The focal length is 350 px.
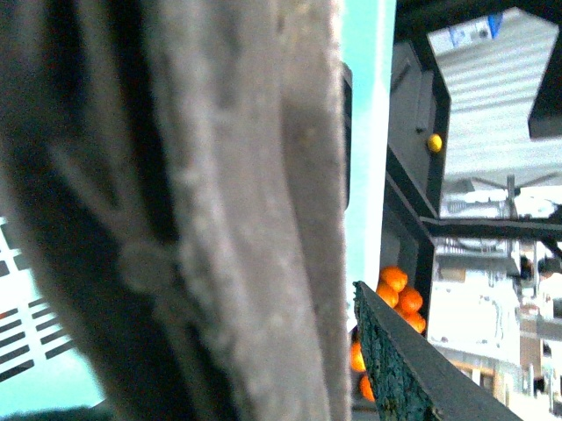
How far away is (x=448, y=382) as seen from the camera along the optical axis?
64 mm

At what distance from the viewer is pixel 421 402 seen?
0.209 feet

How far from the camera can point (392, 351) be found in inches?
2.93

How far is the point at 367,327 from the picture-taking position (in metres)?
0.090
